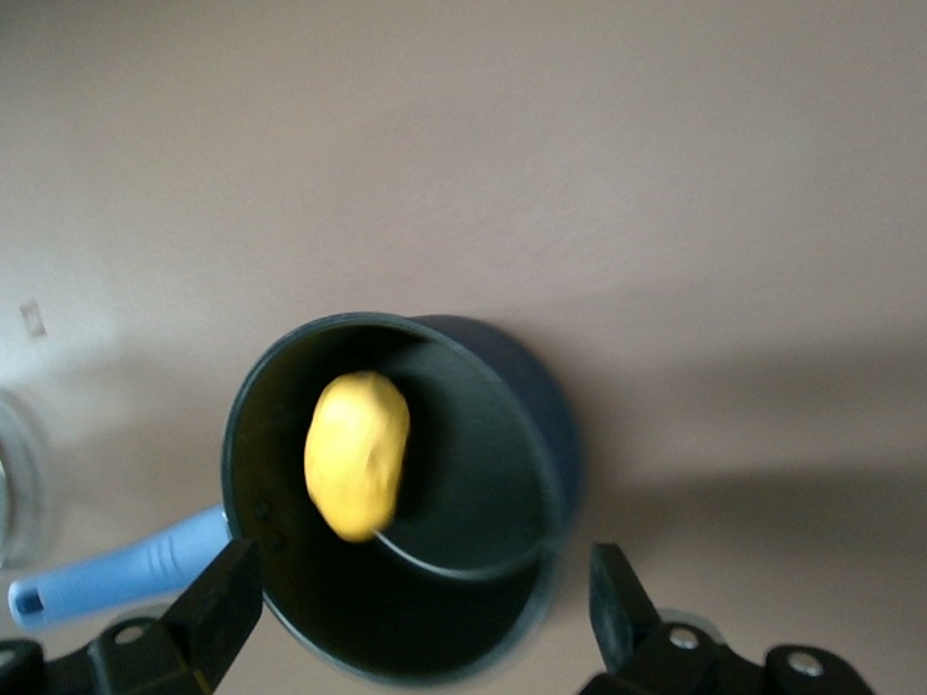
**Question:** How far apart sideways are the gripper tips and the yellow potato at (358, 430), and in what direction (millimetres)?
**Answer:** The side offset from the fingertips to the yellow potato at (358, 430) works out to 43 mm left.

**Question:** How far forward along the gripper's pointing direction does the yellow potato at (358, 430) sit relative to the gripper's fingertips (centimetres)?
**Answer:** Projected onto the approach axis, the distance from the fingertips to the yellow potato at (358, 430) comes to 12 cm.

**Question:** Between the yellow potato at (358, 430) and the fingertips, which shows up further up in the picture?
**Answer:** The yellow potato at (358, 430) is further up in the picture.

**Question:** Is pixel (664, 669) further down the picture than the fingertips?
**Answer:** Yes.

